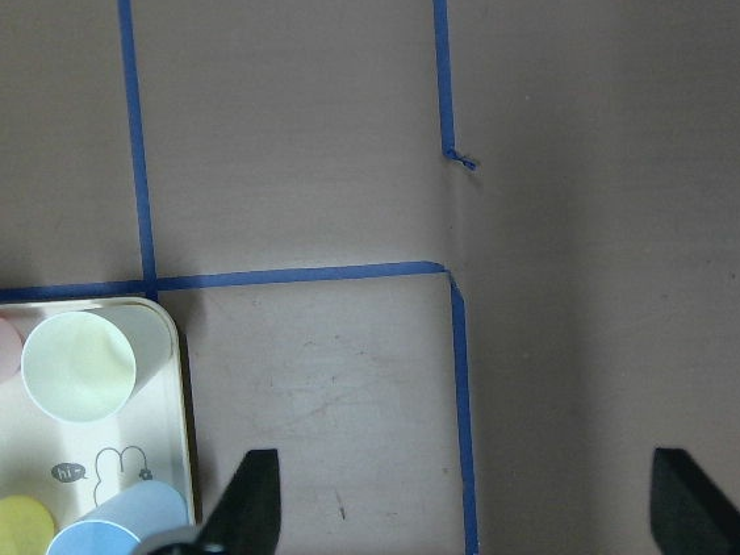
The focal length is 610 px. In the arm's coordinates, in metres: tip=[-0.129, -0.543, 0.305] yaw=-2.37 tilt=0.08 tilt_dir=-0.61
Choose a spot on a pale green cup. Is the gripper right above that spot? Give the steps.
Pale green cup: at (82, 364)
Spot straight below the gripper: (450, 303)
Error right in the picture ≈ -0.285 m
Error up in the picture ≈ -0.042 m
Picture right, in the arm's axes = (cos(yaw), sin(yaw)) = (cos(-2.37), sin(-2.37)) = (-0.717, -0.697)
Picture up, in the arm's axes = (-sin(yaw), cos(yaw)) = (0.697, -0.717)
Move = error right · picture right + error up · picture up = -0.285 · (-0.717, -0.697) + (-0.042) · (0.697, -0.717) = (0.175, 0.229) m
Target = tip + move = (-0.129, -0.543) + (0.175, 0.229) = (0.046, -0.314) m
Length of the move = √(0.175² + 0.229²) = 0.288 m
Lined up (within 0.02 m)? 0.288 ≥ 0.02, so no
